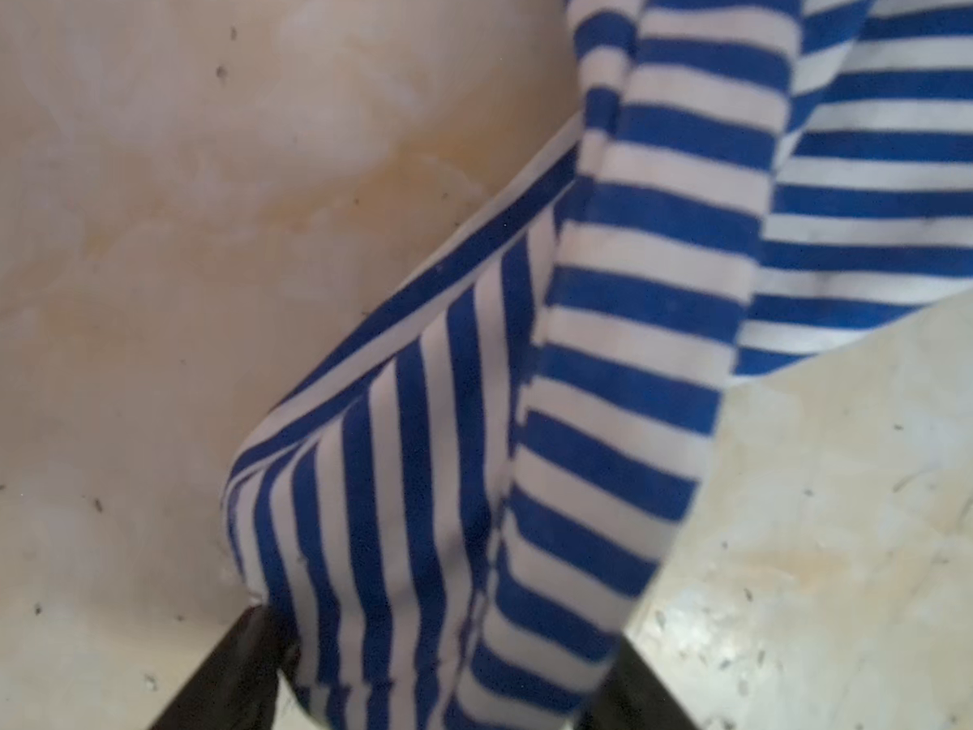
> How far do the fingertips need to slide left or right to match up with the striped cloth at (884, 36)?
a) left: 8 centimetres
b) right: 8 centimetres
b) right: 8 centimetres
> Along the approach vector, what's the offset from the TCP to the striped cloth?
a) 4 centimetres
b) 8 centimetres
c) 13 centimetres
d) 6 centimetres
a) 4 centimetres
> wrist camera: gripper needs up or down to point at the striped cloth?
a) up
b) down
a) up
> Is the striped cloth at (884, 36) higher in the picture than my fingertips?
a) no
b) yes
b) yes
